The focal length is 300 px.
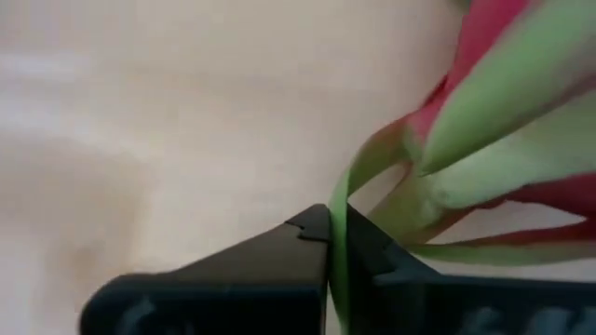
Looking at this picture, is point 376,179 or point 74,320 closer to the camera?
point 376,179

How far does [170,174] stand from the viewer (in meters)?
0.140

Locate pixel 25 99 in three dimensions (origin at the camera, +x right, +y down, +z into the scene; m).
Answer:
(-0.148, -0.037, 0.164)

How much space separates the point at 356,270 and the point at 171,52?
133 mm

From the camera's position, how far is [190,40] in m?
0.144

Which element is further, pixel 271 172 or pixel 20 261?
pixel 20 261

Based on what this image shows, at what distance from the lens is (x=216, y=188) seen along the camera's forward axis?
0.135m

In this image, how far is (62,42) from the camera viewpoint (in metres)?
0.162

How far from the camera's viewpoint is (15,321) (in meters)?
0.152

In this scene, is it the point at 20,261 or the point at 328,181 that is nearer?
the point at 328,181

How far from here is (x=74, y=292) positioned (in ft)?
0.480

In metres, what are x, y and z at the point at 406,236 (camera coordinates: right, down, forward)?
(0.042, 0.026, 0.113)

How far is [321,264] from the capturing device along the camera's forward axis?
0.205 ft

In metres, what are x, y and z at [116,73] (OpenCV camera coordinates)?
(-0.091, -0.048, 0.152)

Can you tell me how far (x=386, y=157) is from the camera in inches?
4.77

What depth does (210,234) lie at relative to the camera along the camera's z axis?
13.3 centimetres

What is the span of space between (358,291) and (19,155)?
191 millimetres

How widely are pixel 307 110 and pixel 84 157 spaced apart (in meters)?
0.117

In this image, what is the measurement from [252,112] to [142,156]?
59mm

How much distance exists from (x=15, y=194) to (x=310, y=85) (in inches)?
6.56

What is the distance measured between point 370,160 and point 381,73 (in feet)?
0.118
